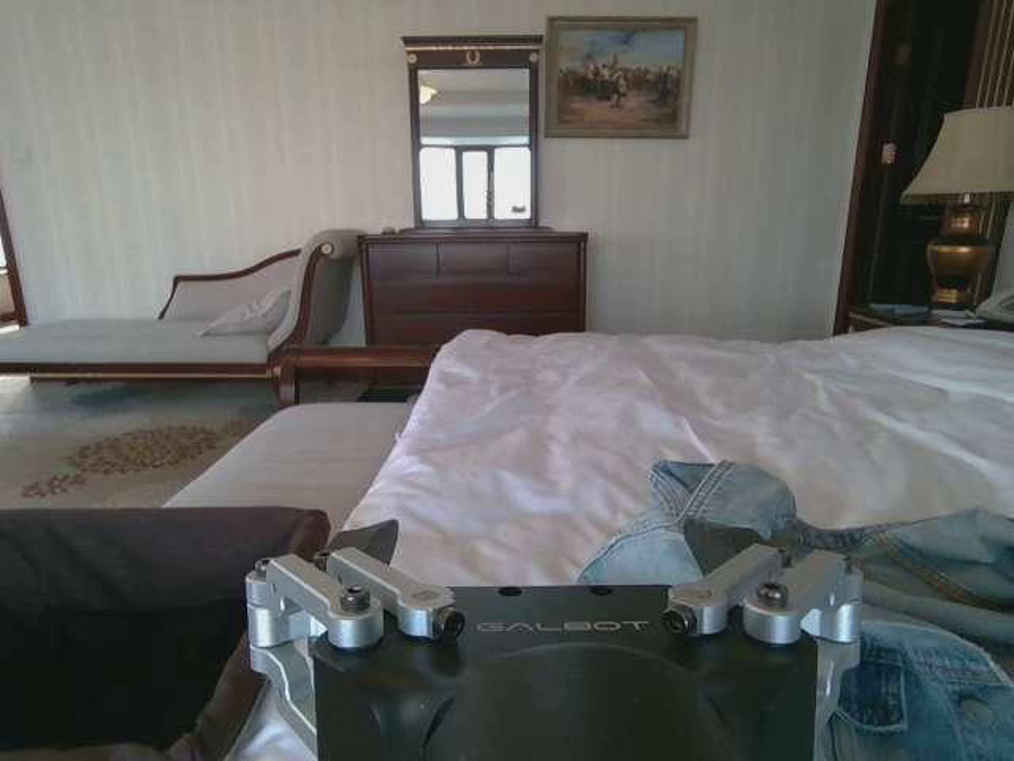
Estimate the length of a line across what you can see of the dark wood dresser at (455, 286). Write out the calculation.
Actual size: about 113.6 cm
Endpoints: (364, 288), (586, 284)
Size in the image = sqrt((586 - 364)^2 + (288 - 284)^2) = 222 px
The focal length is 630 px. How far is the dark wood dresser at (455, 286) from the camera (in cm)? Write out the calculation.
Depth = focal length * actual size / size in the image = 630 * 113.6 / 222 = 322.4 cm
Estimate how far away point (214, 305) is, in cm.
351.1
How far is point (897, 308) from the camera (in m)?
2.397
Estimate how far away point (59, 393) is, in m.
3.430
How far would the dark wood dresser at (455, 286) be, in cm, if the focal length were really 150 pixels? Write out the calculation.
Depth = focal length * actual size / size in the image = 150 * 113.6 / 222 = 76.8 cm
